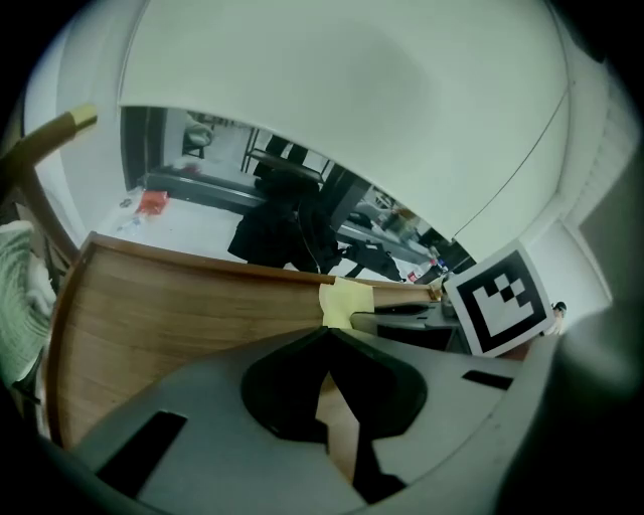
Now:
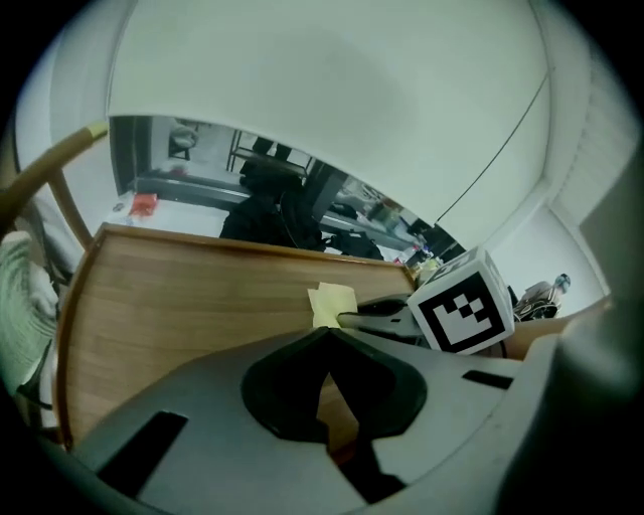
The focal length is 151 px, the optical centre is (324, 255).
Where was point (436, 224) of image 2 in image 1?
[453, 239]
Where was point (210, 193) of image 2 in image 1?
[224, 195]
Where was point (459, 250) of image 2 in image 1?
[471, 263]
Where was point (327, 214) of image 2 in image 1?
[344, 224]
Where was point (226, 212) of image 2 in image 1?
[240, 216]
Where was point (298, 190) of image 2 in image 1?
[316, 198]
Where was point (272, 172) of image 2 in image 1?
[290, 177]
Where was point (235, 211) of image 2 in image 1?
[250, 216]
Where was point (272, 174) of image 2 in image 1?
[290, 179]
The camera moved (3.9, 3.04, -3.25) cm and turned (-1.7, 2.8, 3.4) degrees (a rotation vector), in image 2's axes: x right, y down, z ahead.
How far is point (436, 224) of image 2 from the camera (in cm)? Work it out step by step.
Match in image 1: (453, 239)
Lens distortion: too large to triangulate
Depth ≈ 94.7 cm
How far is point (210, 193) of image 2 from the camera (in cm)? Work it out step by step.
Match in image 1: (224, 195)
Lens distortion: too large to triangulate
Depth ≈ 54.3 cm
